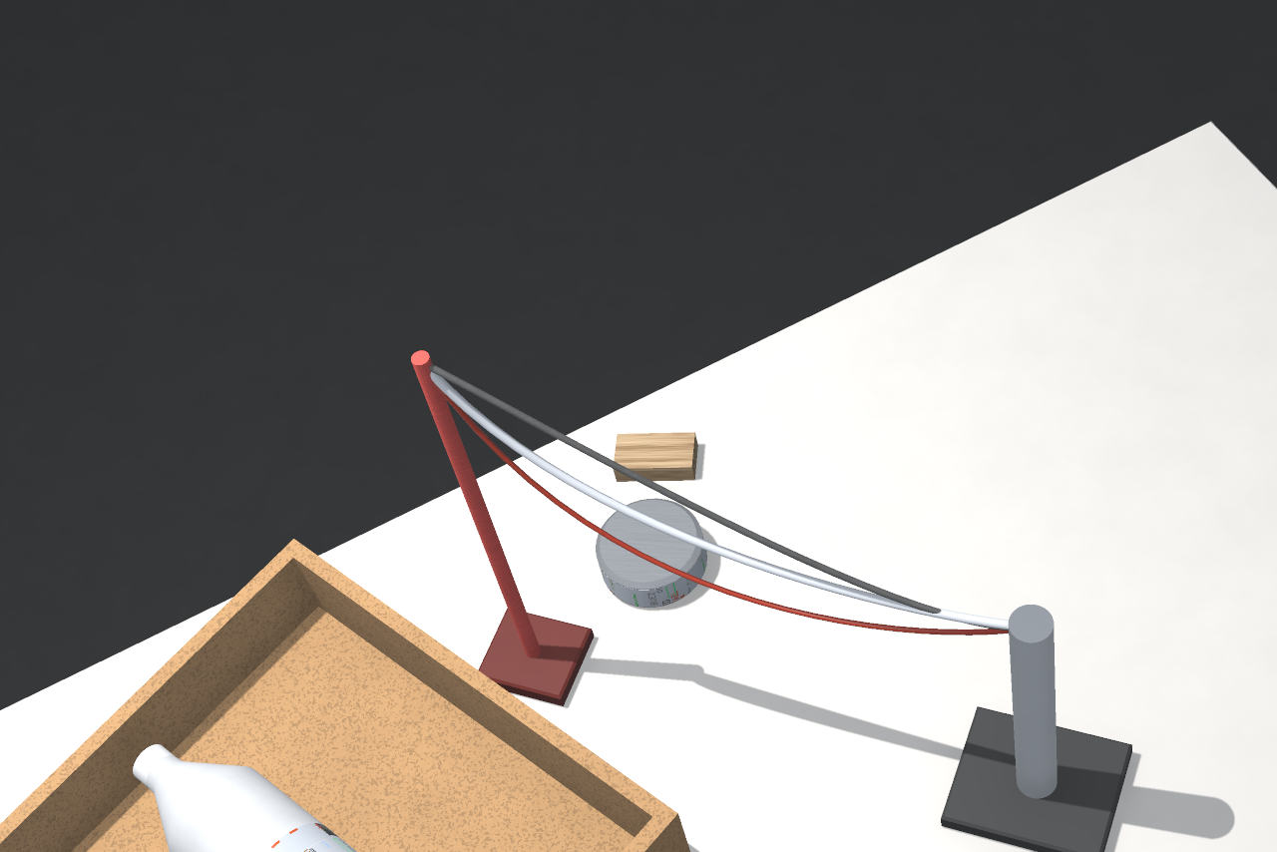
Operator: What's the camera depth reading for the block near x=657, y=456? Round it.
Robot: About 1.8 m.
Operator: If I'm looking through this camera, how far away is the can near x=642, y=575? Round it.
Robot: About 1.7 m.
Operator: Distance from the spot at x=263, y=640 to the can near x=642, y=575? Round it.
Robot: About 0.3 m.
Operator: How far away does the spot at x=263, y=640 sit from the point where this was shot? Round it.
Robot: About 1.7 m.
